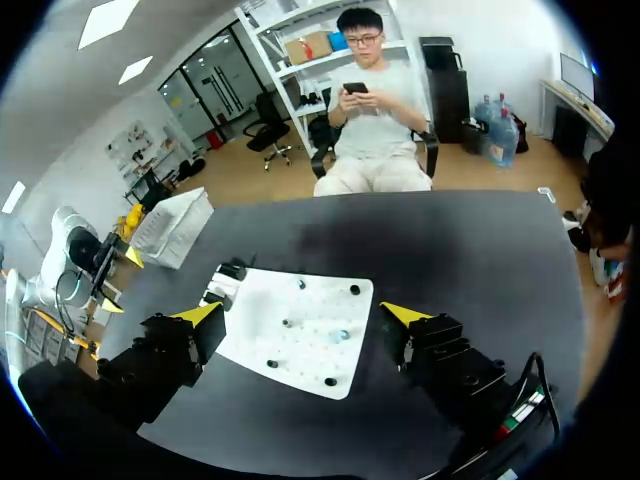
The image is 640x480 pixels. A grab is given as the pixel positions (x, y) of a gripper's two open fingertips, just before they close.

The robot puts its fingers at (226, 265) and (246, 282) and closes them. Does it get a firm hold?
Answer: Yes

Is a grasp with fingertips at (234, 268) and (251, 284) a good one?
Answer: No

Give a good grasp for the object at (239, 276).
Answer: [[229, 284], [240, 264]]

